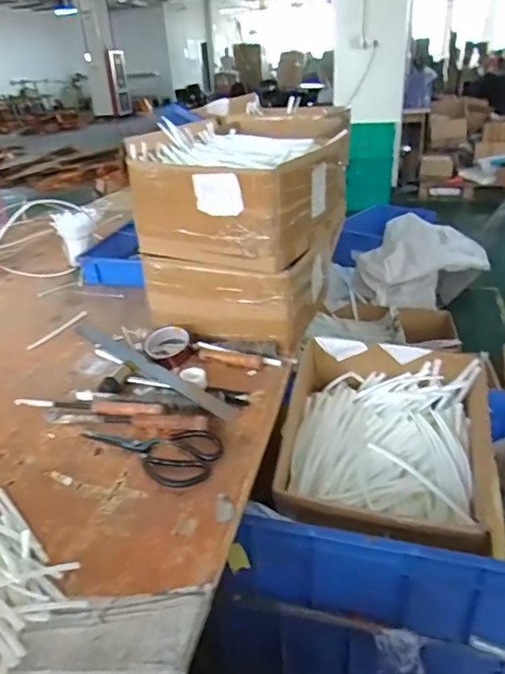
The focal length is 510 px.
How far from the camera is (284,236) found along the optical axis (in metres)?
0.917

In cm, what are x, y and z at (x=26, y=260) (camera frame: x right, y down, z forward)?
(-73.3, -24.9, 166.3)

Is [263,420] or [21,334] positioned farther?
[21,334]

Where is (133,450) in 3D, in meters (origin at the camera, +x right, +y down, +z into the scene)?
(-0.182, 0.172, 0.781)

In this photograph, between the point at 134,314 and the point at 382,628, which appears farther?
the point at 134,314

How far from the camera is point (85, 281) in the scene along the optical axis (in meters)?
1.416

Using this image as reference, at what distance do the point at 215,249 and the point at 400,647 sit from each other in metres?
0.724

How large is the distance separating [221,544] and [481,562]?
0.357 m

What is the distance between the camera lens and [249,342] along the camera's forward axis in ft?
3.278

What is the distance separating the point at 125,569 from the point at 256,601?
330mm

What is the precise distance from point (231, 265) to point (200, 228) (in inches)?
3.62

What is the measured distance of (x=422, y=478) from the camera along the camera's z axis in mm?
875

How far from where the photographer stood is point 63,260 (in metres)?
1.651

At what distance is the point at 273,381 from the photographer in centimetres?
94.0

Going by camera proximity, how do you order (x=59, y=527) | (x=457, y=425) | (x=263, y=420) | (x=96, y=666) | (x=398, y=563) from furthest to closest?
1. (x=457, y=425)
2. (x=263, y=420)
3. (x=398, y=563)
4. (x=59, y=527)
5. (x=96, y=666)

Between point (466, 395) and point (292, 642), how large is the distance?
0.551m

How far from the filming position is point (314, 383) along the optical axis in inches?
41.96

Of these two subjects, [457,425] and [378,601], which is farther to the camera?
[457,425]

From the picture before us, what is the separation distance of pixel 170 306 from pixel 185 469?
437 millimetres

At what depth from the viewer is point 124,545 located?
624 mm

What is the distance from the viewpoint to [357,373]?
1048 mm

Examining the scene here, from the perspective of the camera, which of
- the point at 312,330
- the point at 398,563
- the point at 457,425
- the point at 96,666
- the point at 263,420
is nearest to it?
the point at 96,666

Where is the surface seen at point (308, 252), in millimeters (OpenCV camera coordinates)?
(115, -173, 1057)
